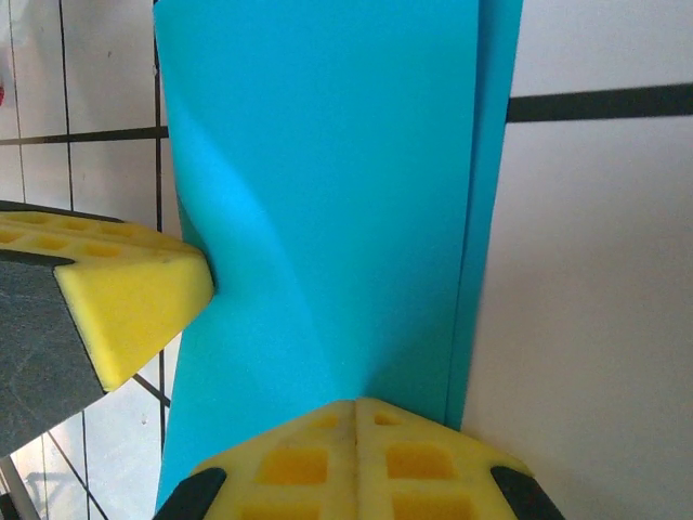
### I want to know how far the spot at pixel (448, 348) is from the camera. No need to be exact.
8 cm

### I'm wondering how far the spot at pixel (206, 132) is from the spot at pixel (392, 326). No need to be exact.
8 cm

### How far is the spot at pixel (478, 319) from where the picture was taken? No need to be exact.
8 cm

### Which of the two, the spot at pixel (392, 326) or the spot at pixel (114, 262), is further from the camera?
the spot at pixel (114, 262)

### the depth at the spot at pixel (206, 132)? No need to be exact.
12 cm

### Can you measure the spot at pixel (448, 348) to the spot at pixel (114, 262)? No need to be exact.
8 cm

